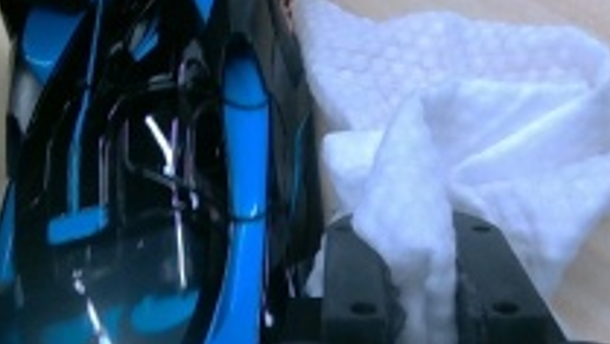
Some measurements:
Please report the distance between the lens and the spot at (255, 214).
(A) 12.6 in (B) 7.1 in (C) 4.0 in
C
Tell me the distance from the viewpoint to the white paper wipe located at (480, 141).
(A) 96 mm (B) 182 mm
A
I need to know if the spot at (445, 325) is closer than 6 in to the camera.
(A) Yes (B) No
A
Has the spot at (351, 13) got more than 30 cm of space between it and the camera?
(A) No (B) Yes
A
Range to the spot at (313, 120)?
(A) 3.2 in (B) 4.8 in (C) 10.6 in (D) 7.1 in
B
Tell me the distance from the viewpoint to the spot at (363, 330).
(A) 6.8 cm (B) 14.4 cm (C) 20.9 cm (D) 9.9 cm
A
